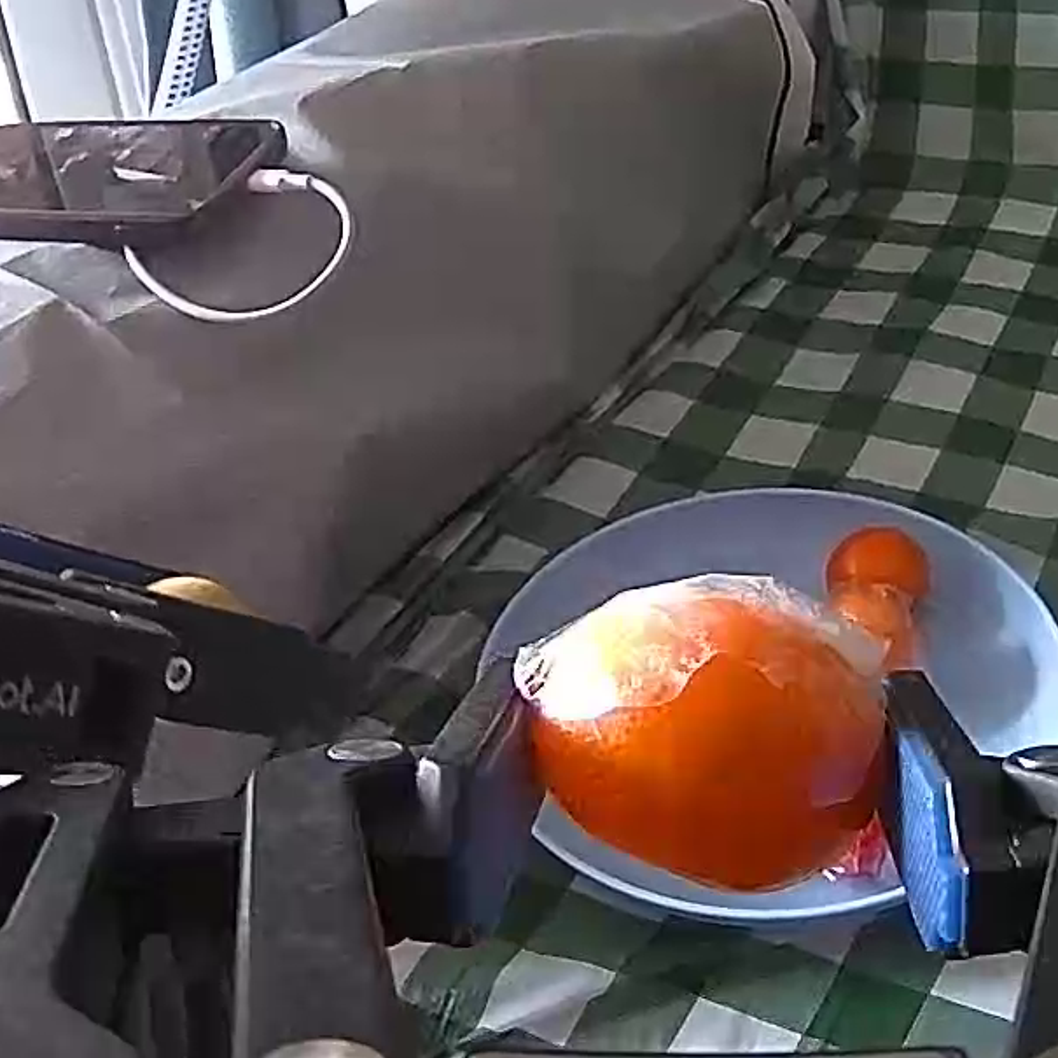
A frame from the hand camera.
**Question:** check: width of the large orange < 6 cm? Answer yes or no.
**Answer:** Yes.

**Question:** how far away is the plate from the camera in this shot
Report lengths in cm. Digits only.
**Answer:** 44.1

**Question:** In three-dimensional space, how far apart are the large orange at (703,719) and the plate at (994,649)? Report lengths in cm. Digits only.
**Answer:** 34.2

